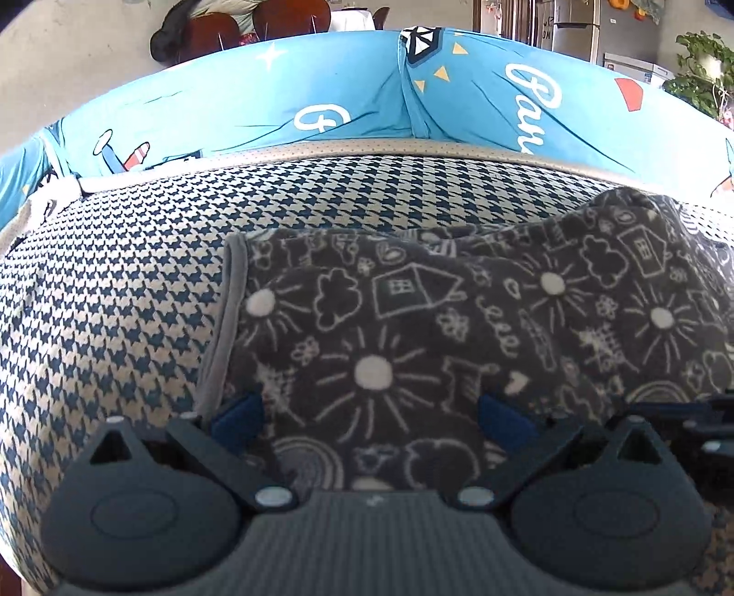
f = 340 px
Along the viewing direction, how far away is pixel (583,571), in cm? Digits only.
3.5
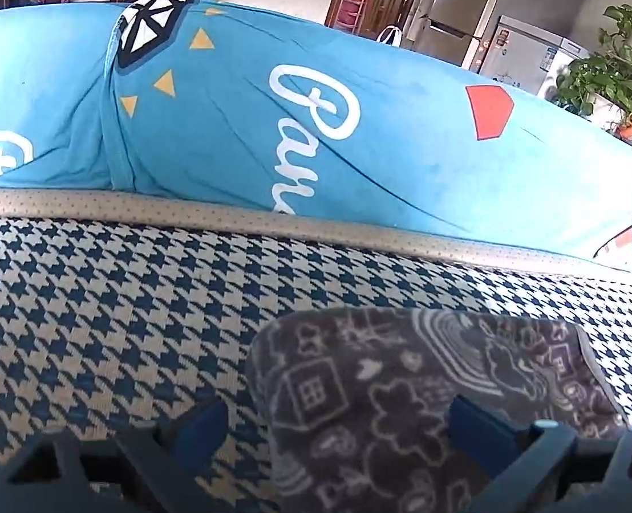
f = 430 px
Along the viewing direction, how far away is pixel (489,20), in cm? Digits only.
178.6
